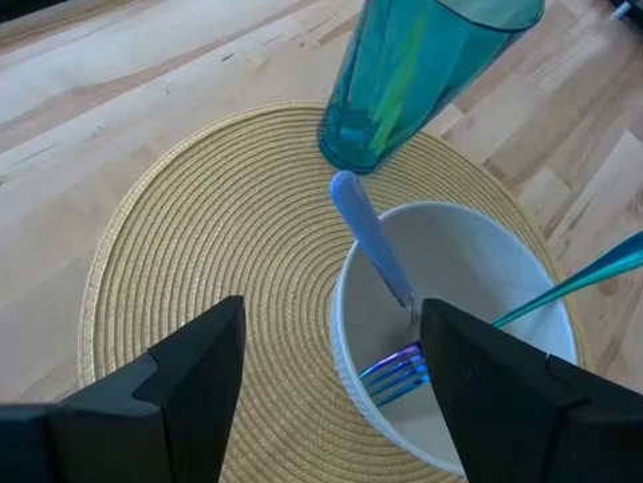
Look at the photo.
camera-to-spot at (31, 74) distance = 32.9 centimeters
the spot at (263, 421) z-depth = 28.4 centimeters
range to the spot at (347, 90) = 31.9 centimeters
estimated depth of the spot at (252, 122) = 37.7 centimeters
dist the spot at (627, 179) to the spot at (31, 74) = 62.2 centimeters
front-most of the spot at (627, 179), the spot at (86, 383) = the spot at (86, 383)
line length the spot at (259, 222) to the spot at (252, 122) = 9.6 centimeters
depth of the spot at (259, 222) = 34.1 centimeters
